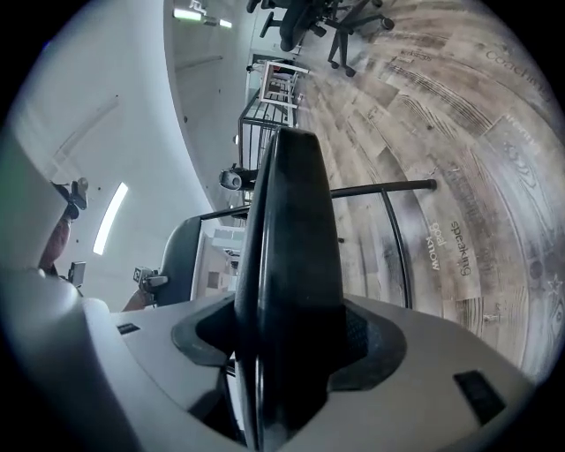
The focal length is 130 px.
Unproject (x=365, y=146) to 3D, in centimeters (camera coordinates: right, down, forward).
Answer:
(35.8, -35.6, 49.5)

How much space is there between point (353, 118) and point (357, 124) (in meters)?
0.063

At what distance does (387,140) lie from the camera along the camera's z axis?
37.3 cm

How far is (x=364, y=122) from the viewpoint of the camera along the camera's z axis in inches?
18.95

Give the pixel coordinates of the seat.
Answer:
(291, 247)

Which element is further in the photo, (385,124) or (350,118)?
(350,118)

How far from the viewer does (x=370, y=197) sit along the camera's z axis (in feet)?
1.563

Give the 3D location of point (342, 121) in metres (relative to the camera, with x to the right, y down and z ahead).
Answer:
(0.354, -0.654, 0.667)

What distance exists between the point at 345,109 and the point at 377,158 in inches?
19.05

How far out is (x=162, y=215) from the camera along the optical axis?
10.473 ft

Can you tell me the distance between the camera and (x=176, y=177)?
2867mm

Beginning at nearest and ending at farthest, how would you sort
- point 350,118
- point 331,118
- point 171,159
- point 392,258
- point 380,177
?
point 392,258 < point 380,177 < point 350,118 < point 331,118 < point 171,159

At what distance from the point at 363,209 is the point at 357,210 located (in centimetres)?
3.4

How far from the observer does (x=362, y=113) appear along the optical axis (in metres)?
0.483

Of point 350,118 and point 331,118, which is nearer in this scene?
point 350,118

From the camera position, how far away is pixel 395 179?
14.13 inches

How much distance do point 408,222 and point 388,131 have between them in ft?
1.119

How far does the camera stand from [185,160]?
241.9 centimetres
